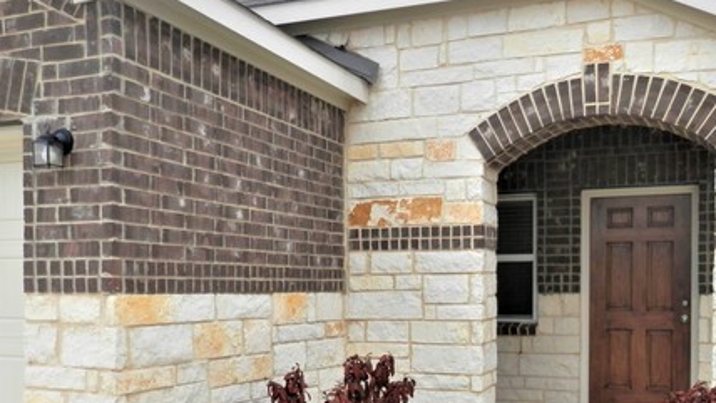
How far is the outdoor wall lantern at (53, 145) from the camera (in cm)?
388.3
